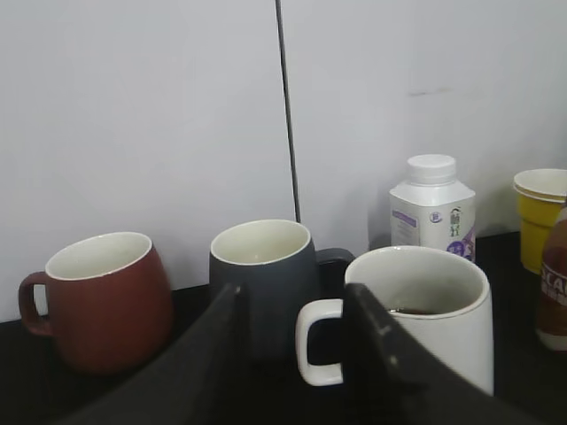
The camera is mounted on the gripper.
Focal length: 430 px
Input: If the gripper were lined up over the grey mug at (290, 272) but meant to reach the white mug at (434, 283), which way should it shift in the image, left or right?
Output: Right.
Input: To slide the brown-red mug at (107, 285) horizontally in the image until it touches the grey mug at (290, 272), which way does the brown-red mug at (107, 285) move, left or right?
Output: Right.
Input: From the camera's view, which of the two is not the leftmost: the brown-red mug at (107, 285) or the white mug at (434, 283)?
Output: The white mug.
